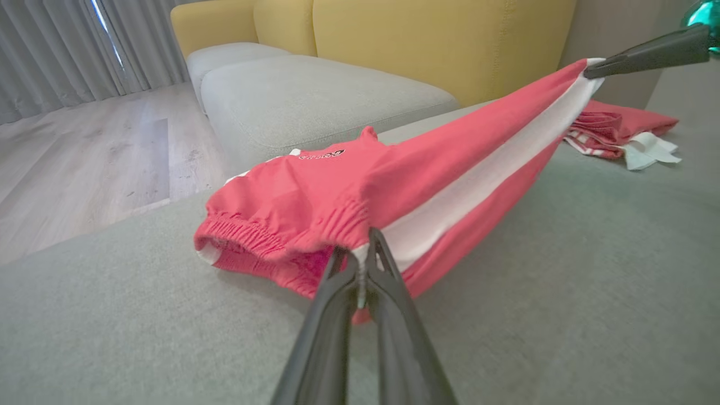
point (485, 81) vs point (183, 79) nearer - point (485, 81)
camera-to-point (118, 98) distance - 252.1 cm
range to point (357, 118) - 59.5 cm
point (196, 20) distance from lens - 206.3 cm
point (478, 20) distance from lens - 64.9 cm
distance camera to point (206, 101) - 108.4 cm
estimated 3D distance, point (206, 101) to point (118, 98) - 230.9 cm
